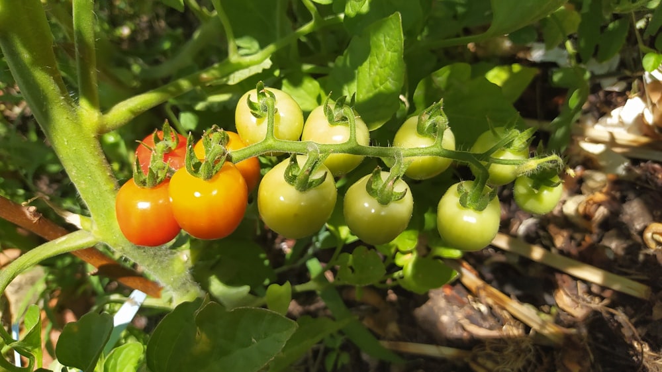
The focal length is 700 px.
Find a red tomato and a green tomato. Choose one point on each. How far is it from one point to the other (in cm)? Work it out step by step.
Red tomato: pixel (209, 202), depth ≈ 22.7 cm
Green tomato: pixel (295, 202), depth ≈ 22.8 cm
Offset in the image plane ≈ 2.8 cm
Depth offset = 22.8 - 22.7 = 0.1 cm
Distance = sqrt(offset in the image plane^2 + depth offset^2) = sqrt(2.8^2 + 0.1^2) = 2.8 cm
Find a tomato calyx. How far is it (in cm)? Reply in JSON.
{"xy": [210, 154], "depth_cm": 22.3}
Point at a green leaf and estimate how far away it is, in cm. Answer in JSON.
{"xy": [217, 339], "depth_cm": 21.7}
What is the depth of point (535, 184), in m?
0.253
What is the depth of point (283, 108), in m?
0.250
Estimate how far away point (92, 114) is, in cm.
25.6
